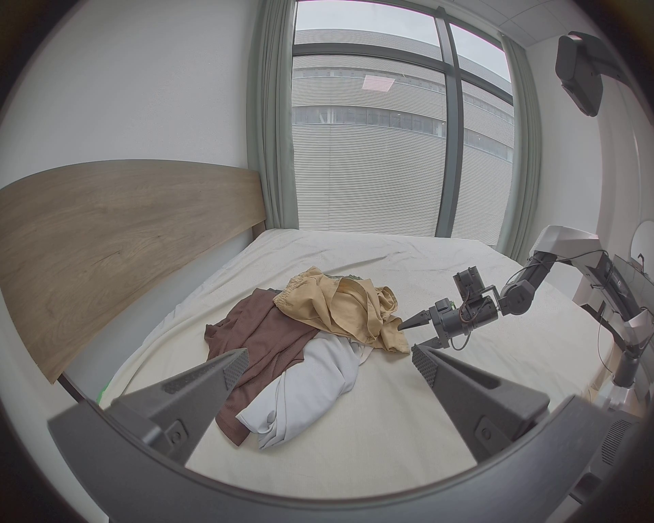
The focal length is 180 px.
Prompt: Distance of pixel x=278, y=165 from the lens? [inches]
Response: The camera is 46.6 in from pixel x=278, y=165.

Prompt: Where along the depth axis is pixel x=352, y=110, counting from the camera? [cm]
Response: 115.1 cm.

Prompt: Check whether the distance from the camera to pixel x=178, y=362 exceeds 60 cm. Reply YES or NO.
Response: NO

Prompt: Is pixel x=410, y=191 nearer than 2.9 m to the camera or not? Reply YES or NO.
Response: YES

